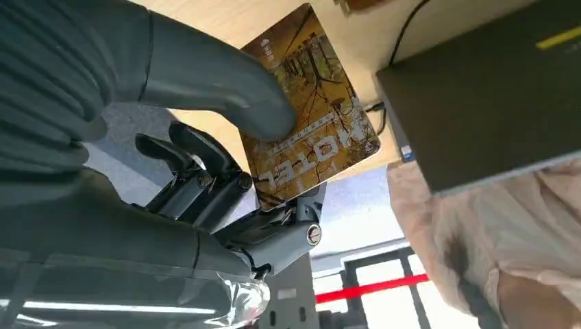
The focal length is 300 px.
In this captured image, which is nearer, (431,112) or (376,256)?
(431,112)

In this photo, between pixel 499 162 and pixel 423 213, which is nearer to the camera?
pixel 499 162

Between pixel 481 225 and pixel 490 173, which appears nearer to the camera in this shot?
pixel 490 173

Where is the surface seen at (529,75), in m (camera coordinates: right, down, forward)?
(0.211, -0.081, 0.260)

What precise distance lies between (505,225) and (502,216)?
0.022 meters

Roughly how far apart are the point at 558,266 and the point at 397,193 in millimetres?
383

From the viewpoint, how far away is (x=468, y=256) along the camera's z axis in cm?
74.8

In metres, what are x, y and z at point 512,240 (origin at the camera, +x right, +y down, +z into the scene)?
(0.519, 0.174, 0.687)

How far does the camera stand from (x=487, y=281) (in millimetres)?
705

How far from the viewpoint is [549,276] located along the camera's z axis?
0.633 meters

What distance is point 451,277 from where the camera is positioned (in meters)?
0.770

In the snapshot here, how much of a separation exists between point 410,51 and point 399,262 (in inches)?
129.70

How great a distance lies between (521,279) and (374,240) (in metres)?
2.381

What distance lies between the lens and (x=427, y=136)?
0.259 meters

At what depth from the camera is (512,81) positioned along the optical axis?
0.866ft

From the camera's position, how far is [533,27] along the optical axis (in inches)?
12.30

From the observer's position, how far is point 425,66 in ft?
1.165
